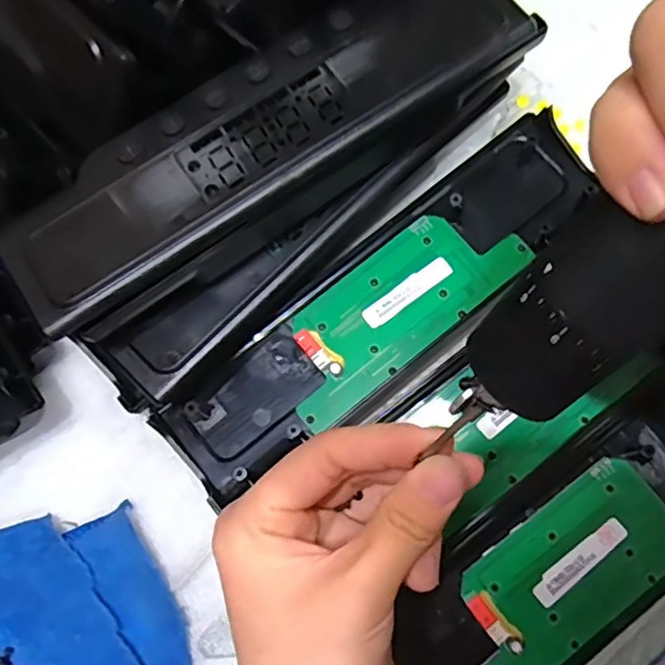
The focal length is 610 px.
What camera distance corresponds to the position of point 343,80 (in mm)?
276

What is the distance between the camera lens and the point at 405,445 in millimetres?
194

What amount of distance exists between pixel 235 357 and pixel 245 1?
155 millimetres

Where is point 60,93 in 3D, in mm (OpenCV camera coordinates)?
(-119, -104, 299)

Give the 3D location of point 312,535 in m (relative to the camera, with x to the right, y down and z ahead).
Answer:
(-0.007, 0.071, 0.209)

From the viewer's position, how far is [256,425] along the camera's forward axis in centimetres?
30.1

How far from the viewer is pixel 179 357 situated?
27.7 cm

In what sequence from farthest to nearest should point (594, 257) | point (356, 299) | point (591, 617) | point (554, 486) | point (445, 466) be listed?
point (356, 299)
point (554, 486)
point (591, 617)
point (445, 466)
point (594, 257)

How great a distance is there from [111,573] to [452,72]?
0.891ft

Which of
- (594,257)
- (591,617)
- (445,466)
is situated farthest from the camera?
(591,617)

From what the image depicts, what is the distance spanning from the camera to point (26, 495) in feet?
1.004

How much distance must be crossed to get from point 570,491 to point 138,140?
0.242 metres

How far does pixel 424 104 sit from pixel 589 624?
0.784 ft

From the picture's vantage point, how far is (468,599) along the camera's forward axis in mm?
249

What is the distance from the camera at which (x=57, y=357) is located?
327mm

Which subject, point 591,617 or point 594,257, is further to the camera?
point 591,617

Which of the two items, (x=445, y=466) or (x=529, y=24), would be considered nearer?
(x=445, y=466)

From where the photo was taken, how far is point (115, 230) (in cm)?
26.9

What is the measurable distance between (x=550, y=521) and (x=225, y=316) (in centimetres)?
17.2

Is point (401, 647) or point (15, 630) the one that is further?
point (15, 630)

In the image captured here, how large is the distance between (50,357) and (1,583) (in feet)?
0.356

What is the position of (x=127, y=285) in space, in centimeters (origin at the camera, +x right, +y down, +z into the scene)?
(-8.2, -1.8, 26.4)

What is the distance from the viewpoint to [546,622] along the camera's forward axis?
244 mm
